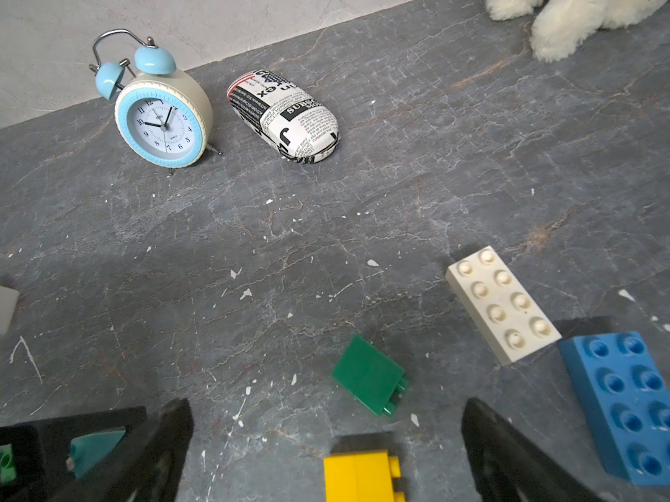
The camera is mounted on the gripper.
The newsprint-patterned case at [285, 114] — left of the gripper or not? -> yes
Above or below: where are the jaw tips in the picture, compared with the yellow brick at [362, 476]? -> above
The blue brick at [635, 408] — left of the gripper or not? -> no
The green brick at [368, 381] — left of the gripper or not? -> no
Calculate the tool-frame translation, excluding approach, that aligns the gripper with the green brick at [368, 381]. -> right: 2.3 cm, down: 6.2 cm
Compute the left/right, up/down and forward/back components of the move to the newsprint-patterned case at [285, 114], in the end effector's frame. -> left: 4.6 cm, up: 7.7 cm, forward: 23.3 cm
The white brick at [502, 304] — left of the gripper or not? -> no
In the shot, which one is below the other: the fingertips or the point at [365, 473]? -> the point at [365, 473]
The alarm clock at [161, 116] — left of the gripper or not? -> yes
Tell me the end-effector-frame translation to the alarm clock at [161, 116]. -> left: 17.2 cm, up: 7.4 cm, forward: 24.5 cm
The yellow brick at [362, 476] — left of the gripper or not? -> no
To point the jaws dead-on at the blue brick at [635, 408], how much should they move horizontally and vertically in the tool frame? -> right: 15.1 cm, down: 4.0 cm
